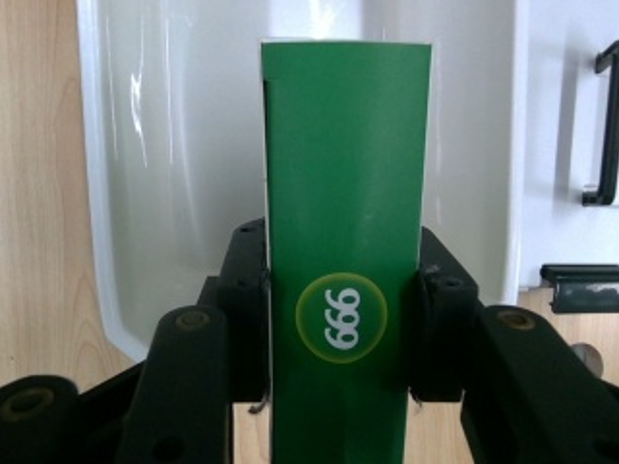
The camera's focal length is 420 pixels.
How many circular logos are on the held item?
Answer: There is one circular logo visible on it.
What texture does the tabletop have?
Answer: Light wood grain
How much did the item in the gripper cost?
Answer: I can't tell its price from the photo.
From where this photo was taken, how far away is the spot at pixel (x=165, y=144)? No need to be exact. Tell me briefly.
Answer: Measured from the camera, the spot at pixel (x=165, y=144) is 272 millimetres away.
